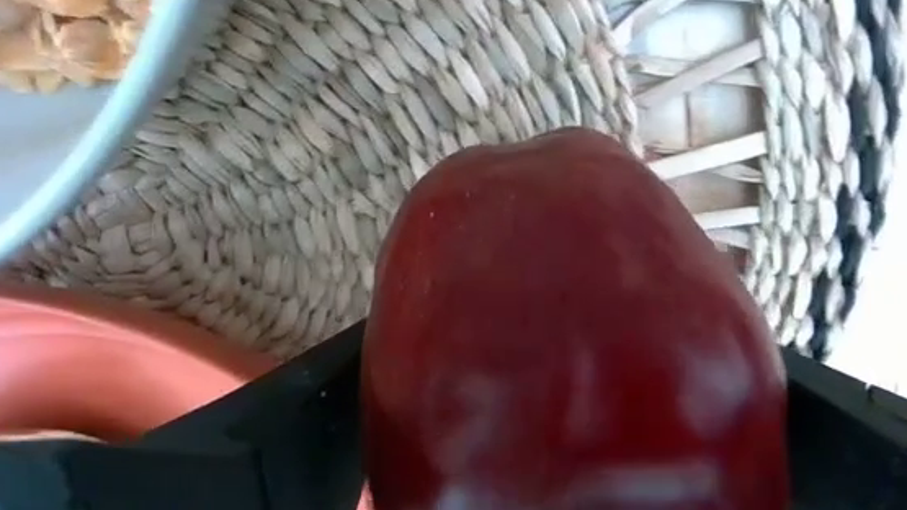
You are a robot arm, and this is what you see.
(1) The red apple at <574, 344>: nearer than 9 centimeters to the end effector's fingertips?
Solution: Yes
